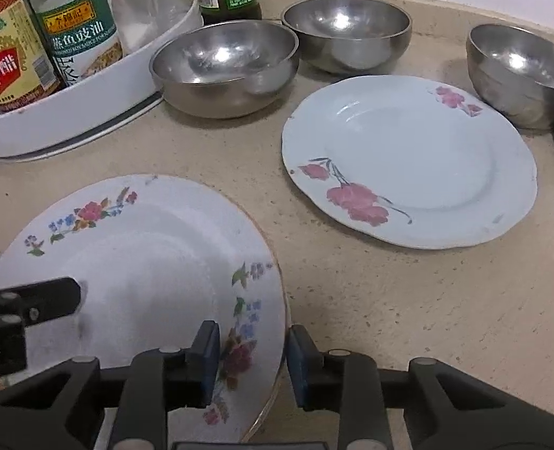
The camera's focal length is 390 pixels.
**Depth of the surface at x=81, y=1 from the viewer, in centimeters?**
24.7

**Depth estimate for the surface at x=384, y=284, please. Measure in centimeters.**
20.4

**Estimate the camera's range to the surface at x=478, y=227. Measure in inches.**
8.0

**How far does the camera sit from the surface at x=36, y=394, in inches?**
2.7

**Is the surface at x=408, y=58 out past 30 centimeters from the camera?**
yes

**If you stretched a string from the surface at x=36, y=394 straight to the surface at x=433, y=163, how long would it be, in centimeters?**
25.2

